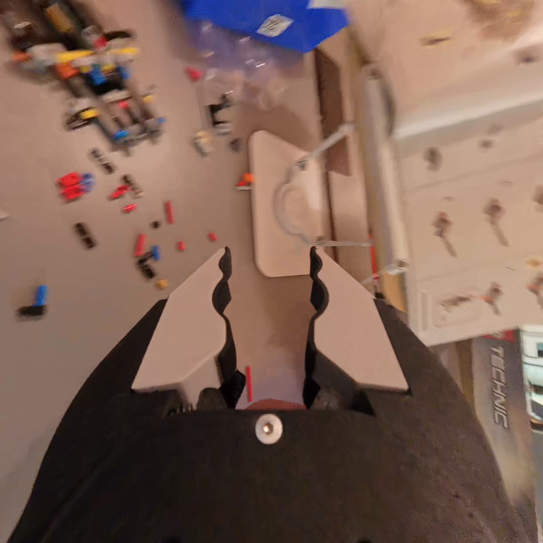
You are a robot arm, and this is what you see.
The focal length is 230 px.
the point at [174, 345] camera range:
7.2 cm
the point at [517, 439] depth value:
33.2 cm
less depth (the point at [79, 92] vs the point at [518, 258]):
the point at [79, 92]
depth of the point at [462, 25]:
20.0 cm
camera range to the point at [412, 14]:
20.7 cm
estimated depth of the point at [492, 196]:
24.2 cm
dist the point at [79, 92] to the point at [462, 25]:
34.4 cm
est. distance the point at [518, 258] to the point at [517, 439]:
28.3 cm
